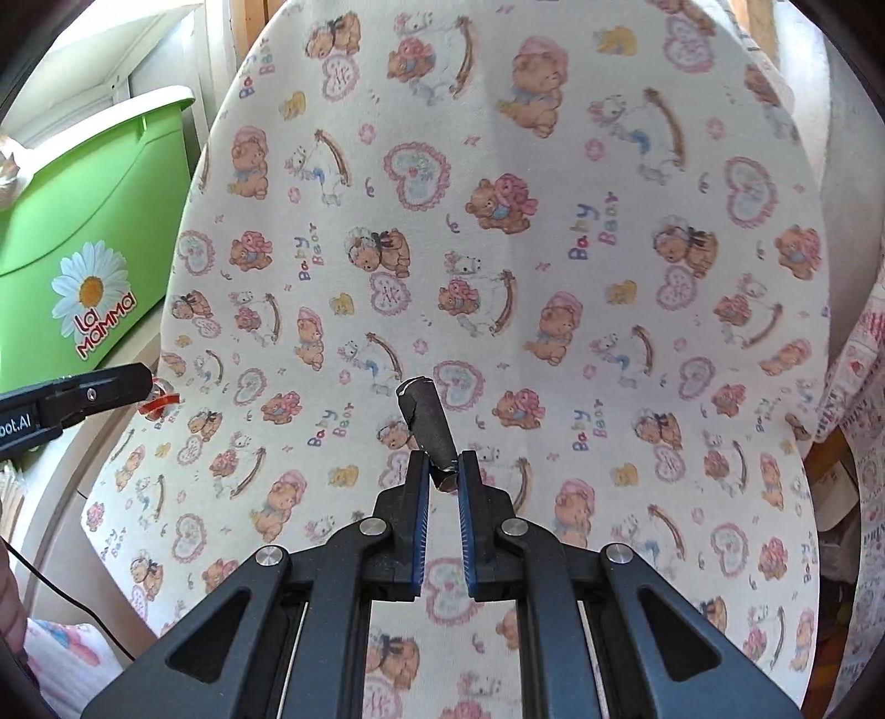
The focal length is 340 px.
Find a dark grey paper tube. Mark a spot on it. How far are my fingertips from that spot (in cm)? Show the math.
Where the fingertips would meet: at (445, 466), depth ≈ 12.9 cm
Dark grey paper tube: at (419, 400), depth ≈ 13.5 cm
Ahead = object depth - fingertip depth = 13.5 - 12.9 = 0.6 cm
Right of the fingertips ≈ -1.0 cm
Down from the fingertips ≈ -2.5 cm
Straight-line distance = √(ahead² + right² + down²) = √(0.6² + (-1.0)² + (-2.5)²) = 2.8 cm
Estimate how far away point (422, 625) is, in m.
0.127
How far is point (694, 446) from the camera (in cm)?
17.9
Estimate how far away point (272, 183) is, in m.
0.164
